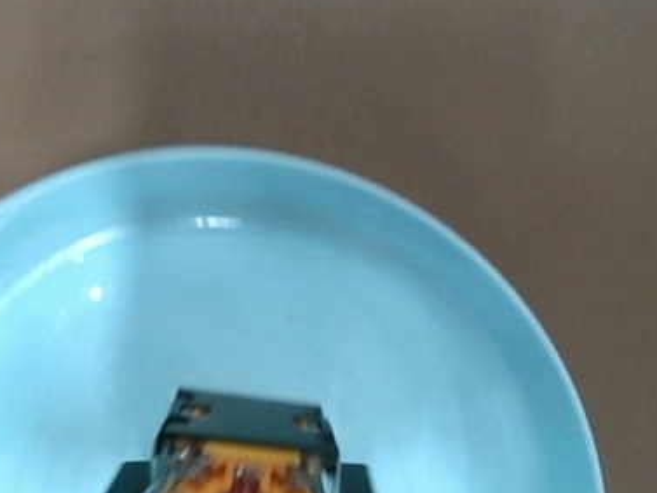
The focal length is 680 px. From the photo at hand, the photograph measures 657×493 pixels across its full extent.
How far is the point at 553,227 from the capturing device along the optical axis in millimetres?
183

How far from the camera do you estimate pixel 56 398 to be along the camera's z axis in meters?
0.164

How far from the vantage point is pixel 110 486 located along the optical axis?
0.142 meters

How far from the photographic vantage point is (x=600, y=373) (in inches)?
7.26

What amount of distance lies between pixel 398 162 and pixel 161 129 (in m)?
0.063

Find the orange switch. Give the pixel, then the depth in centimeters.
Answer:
(241,492), 13.0 centimeters

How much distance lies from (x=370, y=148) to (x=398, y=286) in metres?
0.037

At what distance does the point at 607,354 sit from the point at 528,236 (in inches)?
1.51

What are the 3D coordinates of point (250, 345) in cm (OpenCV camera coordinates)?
(-2.0, 2.5, 16.9)

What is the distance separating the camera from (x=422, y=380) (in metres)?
0.173

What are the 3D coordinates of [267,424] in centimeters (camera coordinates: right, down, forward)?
(-1.3, 3.9, 14.7)

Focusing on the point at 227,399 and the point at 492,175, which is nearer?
the point at 227,399

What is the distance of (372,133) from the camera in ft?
0.589

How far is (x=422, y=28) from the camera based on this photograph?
181 millimetres

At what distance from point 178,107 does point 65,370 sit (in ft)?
0.240

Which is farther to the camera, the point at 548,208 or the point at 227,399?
the point at 548,208

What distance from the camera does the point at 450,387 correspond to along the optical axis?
0.568 ft
